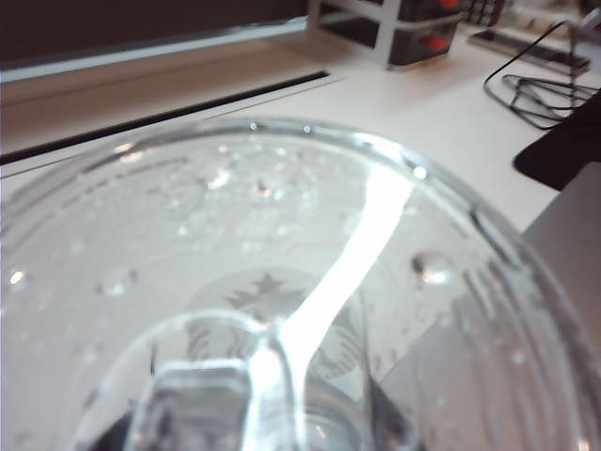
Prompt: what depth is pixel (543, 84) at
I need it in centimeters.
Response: 54.4 cm, roughly.

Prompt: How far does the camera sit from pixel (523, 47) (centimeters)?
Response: About 63.0 cm from the camera.

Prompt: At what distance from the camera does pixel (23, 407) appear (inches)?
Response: 6.9 in or so.

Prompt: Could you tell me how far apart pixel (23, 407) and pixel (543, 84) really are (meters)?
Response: Roughly 0.611 m.

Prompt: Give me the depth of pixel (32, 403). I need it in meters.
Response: Maybe 0.177 m.

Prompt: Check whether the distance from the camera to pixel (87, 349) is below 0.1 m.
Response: no

